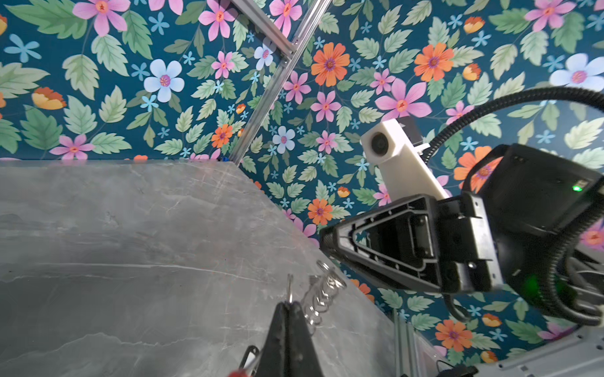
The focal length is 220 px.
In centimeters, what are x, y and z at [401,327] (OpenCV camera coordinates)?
(28.3, 37.2, 65.0)

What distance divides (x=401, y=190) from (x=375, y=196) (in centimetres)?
49.0

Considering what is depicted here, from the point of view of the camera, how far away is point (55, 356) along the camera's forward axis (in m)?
0.21

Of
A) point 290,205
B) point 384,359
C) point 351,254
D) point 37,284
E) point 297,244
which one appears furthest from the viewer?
point 290,205

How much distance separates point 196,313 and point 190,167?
38.1cm

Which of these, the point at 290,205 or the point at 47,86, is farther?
the point at 290,205

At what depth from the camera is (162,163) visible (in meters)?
0.53

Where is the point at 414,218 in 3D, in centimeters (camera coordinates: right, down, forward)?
(8.5, 2.1, 17.4)

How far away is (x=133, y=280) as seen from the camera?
303 millimetres

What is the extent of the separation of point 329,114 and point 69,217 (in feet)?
2.12

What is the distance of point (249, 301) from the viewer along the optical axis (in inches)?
15.71

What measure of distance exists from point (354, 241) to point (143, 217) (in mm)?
402

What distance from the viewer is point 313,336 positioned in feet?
1.42

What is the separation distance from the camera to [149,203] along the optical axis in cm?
42.2

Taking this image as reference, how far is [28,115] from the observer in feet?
1.05

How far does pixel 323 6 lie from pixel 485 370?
874 millimetres

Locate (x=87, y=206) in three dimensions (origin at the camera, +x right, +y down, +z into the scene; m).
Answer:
(-0.347, 0.027, 0.339)

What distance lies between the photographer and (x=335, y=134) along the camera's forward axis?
28.12 inches

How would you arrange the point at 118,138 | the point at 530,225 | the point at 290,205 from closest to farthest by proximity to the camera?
1. the point at 530,225
2. the point at 118,138
3. the point at 290,205

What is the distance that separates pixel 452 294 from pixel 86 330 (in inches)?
14.29

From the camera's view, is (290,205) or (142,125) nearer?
(142,125)

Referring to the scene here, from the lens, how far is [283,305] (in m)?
0.09
